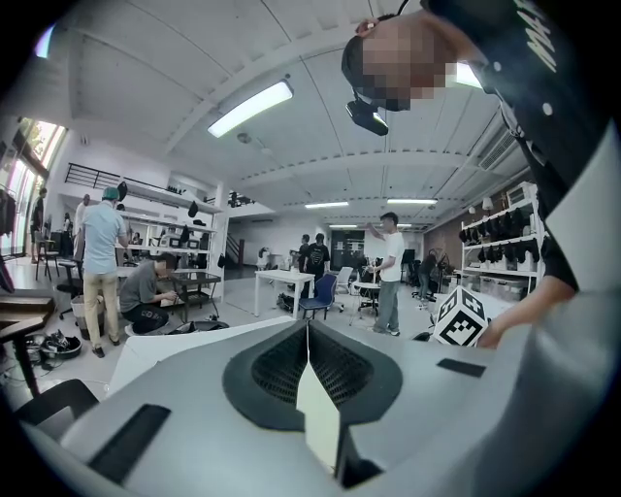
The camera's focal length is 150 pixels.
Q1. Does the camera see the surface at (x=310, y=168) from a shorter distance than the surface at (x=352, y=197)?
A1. yep

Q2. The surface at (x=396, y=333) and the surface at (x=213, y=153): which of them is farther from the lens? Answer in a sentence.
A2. The surface at (x=213, y=153), it's more distant.

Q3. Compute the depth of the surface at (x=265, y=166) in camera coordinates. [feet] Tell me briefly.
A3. 9.3 feet, roughly.

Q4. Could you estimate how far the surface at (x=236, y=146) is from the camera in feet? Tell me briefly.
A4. 7.0 feet.

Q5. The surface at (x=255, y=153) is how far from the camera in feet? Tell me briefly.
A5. Approximately 7.8 feet.

